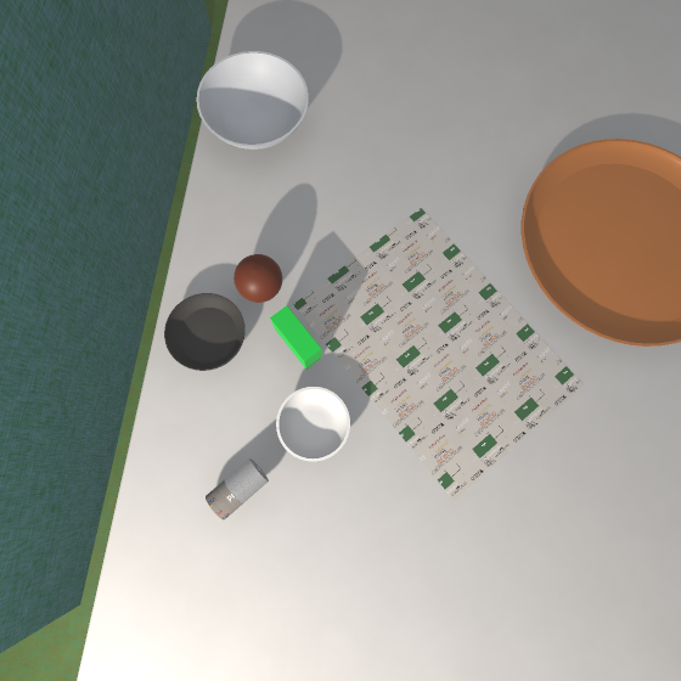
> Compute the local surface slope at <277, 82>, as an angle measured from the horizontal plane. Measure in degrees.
Around 48 deg.
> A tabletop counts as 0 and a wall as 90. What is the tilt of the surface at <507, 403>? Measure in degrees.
Around 0 deg.
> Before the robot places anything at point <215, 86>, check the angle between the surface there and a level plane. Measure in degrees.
Around 57 deg.
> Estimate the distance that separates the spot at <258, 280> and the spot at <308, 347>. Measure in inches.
Around 3.7 inches.
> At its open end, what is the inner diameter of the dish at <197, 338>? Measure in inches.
Around 3.6 inches.
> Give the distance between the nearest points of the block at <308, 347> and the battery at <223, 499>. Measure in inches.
Around 4.7 inches.
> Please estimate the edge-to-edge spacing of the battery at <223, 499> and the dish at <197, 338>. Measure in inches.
Around 4.3 inches.
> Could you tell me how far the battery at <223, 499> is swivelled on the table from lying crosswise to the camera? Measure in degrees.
Around 41 deg.
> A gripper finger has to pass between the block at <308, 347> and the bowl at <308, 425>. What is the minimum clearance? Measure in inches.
Around 0.9 inches.
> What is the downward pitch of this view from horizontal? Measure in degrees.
Around 77 deg.
